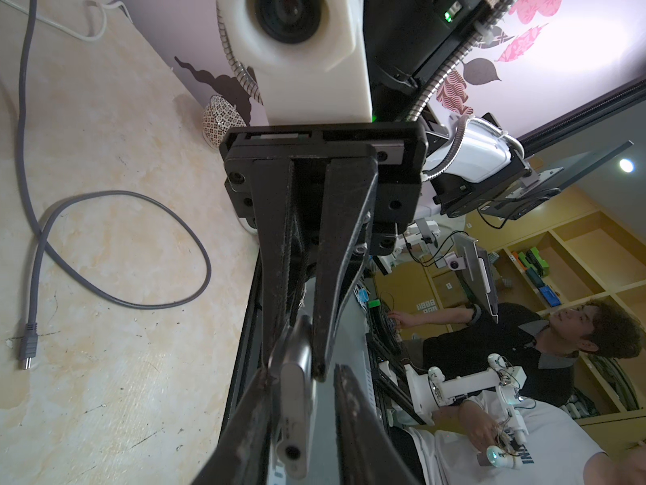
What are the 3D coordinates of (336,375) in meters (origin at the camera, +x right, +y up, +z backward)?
(0.004, -0.039, -0.087)

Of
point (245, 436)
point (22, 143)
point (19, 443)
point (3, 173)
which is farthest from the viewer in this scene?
point (22, 143)

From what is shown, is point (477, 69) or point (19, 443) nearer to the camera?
point (19, 443)

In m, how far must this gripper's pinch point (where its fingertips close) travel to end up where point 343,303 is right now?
0.042

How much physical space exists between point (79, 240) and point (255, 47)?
1.028ft

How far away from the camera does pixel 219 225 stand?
485 millimetres

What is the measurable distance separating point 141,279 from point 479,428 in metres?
1.030

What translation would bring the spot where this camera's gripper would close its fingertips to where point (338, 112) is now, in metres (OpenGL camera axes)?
(0.015, 0.105, -0.030)

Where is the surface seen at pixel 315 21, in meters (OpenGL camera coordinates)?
(-0.002, 0.060, -0.077)

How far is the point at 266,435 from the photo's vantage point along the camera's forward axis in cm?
8.5

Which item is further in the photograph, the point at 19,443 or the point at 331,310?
the point at 19,443

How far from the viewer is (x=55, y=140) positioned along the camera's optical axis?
0.285 metres

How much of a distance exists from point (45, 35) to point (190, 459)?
527mm

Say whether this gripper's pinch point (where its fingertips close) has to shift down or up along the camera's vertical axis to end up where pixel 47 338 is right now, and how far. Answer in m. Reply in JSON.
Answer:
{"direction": "down", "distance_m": 0.032}

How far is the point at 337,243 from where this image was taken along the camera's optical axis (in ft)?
0.346

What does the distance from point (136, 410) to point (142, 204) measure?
0.776ft

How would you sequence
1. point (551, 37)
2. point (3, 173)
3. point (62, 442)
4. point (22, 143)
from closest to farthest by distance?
point (62, 442) < point (3, 173) < point (22, 143) < point (551, 37)

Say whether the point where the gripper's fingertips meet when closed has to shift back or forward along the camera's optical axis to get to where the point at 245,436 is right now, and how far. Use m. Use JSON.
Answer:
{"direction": "back", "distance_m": 0.028}

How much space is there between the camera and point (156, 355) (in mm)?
300

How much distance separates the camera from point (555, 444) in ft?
2.831

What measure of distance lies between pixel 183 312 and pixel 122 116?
29.5 centimetres

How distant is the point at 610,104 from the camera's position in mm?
681

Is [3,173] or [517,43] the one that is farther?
[517,43]

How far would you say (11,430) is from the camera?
0.614ft

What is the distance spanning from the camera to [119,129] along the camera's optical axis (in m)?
0.368

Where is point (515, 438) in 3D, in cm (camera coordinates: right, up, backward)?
(54.8, -52.6, -84.9)

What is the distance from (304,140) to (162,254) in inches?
12.53
